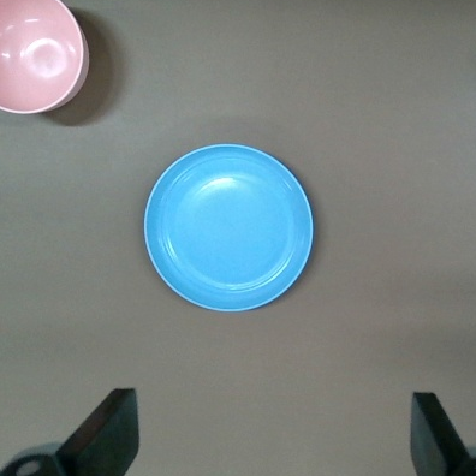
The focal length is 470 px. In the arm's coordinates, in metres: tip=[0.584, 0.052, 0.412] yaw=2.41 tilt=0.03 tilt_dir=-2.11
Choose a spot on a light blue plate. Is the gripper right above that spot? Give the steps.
Light blue plate: pixel (227, 220)
Going straight down, the gripper lands at: (299, 254)
Error right in the picture ~ -0.086 m
Error up in the picture ~ 0.042 m
Picture right, in the arm's axes = (cos(yaw), sin(yaw)) = (cos(2.41), sin(2.41)) = (-0.744, 0.668)
Picture up, in the arm's axes = (-sin(yaw), cos(yaw)) = (-0.668, -0.744)
Move = error right * picture right + error up * picture up = -0.086 * (-0.744, 0.668) + 0.042 * (-0.668, -0.744) = (0.036, -0.089) m
New position = tip + move = (0.584, 0.052) + (0.036, -0.089) = (0.620, -0.037) m
Length of the move = sqrt(0.036**2 + (-0.089)**2) = 0.096 m
Lined up (within 0.02 m)? 0.096 >= 0.02, so no
